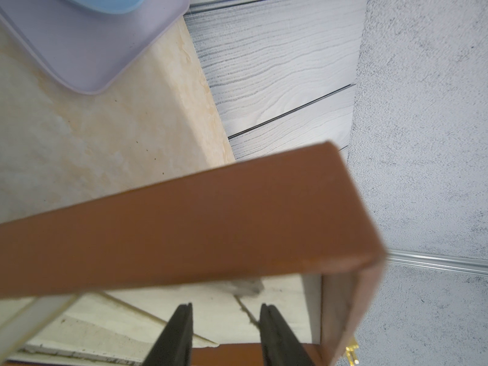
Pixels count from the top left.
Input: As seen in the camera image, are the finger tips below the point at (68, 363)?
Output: no
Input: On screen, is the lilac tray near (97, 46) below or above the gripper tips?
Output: above
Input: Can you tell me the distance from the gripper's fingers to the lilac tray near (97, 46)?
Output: 23.8 centimeters
